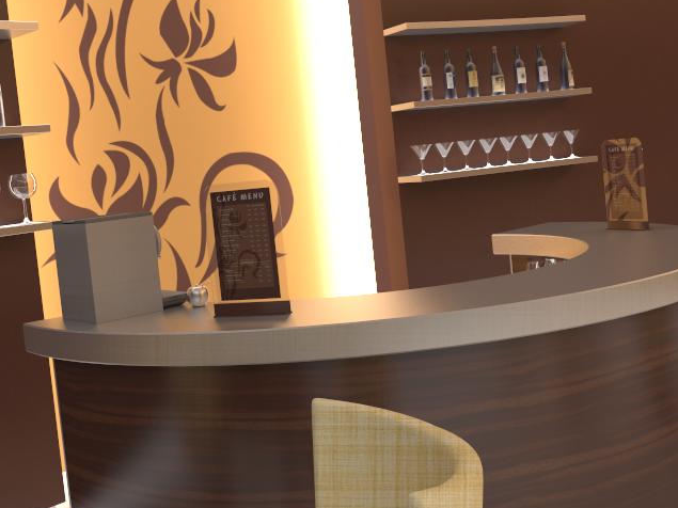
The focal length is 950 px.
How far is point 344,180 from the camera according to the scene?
630 cm

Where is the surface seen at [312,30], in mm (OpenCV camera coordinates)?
(-174, -1461, 6119)

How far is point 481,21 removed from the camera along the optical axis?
217 inches

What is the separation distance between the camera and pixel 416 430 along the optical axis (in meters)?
1.99

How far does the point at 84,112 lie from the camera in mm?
5238

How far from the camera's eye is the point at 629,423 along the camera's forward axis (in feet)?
9.65

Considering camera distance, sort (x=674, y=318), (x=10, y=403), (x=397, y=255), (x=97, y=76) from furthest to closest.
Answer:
(x=397, y=255)
(x=97, y=76)
(x=10, y=403)
(x=674, y=318)

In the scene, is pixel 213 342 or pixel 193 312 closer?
pixel 213 342

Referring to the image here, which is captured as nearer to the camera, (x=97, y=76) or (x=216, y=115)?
(x=97, y=76)

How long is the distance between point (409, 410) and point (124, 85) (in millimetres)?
3327

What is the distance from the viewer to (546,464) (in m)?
2.81

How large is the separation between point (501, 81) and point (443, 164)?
2.00 ft

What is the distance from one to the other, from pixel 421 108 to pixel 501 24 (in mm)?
708

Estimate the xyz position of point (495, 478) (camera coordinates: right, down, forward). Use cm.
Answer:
(45, 65, 277)

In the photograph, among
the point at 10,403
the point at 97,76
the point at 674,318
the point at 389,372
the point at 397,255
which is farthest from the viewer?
the point at 397,255

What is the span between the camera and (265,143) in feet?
19.5

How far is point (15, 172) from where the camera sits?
4.24 m

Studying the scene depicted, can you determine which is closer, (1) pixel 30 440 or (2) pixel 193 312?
(2) pixel 193 312

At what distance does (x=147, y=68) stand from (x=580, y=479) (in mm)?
3623

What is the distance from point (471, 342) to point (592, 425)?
51 cm

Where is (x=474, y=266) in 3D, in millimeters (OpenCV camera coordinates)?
(835, 74, 5862)

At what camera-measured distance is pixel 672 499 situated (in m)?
3.07

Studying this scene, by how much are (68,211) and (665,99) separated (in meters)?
3.87
